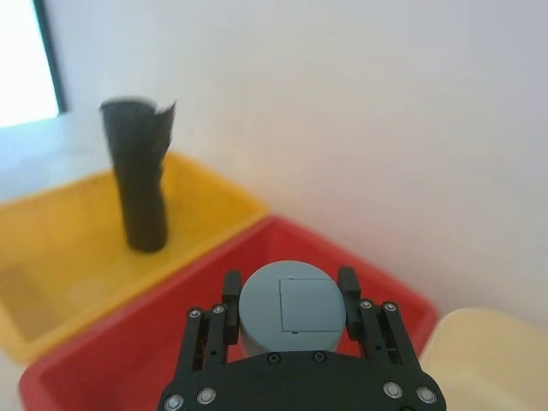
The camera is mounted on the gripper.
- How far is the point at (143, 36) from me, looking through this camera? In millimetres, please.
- 505 millimetres.
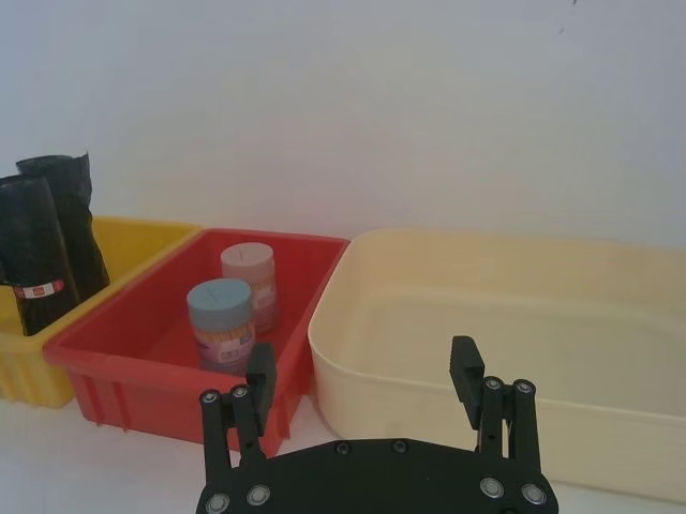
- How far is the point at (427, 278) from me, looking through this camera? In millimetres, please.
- 489 millimetres.
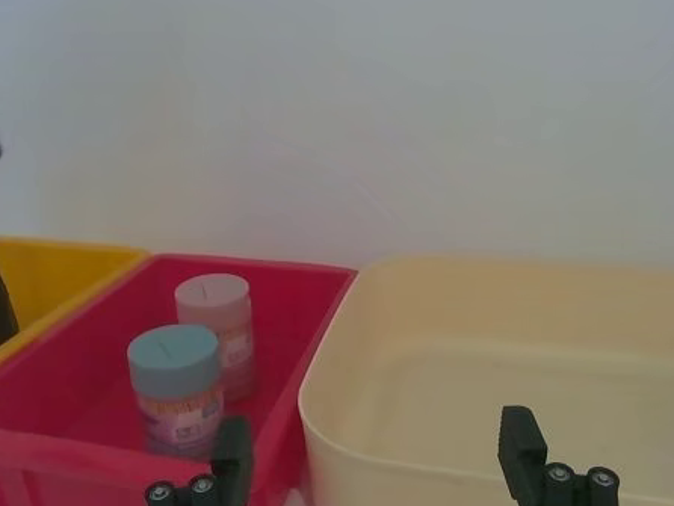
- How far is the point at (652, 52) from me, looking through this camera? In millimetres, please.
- 443 millimetres.
